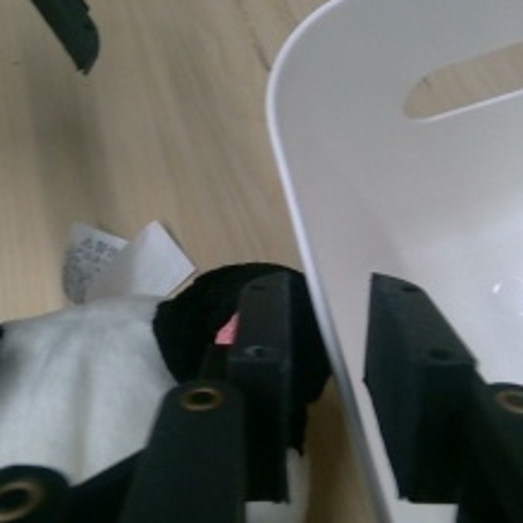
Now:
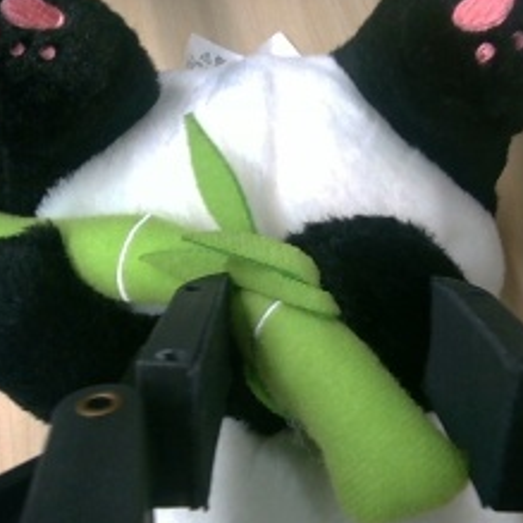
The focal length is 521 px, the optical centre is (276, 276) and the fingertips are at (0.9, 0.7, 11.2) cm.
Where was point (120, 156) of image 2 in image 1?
out of view
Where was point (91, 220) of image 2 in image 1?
out of view
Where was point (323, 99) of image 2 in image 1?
[129, 386]
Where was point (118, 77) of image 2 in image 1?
out of view
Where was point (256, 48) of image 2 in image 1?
[134, 231]
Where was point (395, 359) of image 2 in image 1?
out of view
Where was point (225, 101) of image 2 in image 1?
[48, 389]
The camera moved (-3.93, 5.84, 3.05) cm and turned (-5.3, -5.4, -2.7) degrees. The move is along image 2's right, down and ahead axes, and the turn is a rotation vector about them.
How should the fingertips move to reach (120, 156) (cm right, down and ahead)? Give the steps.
In image 1: out of view, so can't triangulate
Depth by eye: about 12.4 cm
Right of the camera = (x - centre x) * depth / focal length = (120 - 276) * 12.4 / 521 = -3.7 cm
Down from the camera = (y - centre y) * depth / focal length = (156 - 276) * 12.4 / 521 = -2.9 cm
Offset = (right, down, depth) - fingertips = (-3.7, -2.9, 12.4) - (0.9, 0.7, 11.2) = (-4.6, -3.6, 1.2) cm
Is that point where the fingertips would close? no
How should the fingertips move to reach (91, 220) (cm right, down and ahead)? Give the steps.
In image 1: out of view, so can't triangulate
Depth by eye: about 11.9 cm
Right of the camera = (x - centre x) * depth / focal length = (91 - 276) * 11.9 / 521 = -4.2 cm
Down from the camera = (y - centre y) * depth / focal length = (220 - 276) * 11.9 / 521 = -1.3 cm
Offset = (right, down, depth) - fingertips = (-4.2, -1.3, 11.9) - (0.9, 0.7, 11.2) = (-5.1, -2.0, 0.7) cm
Is that point where the fingertips would close? no
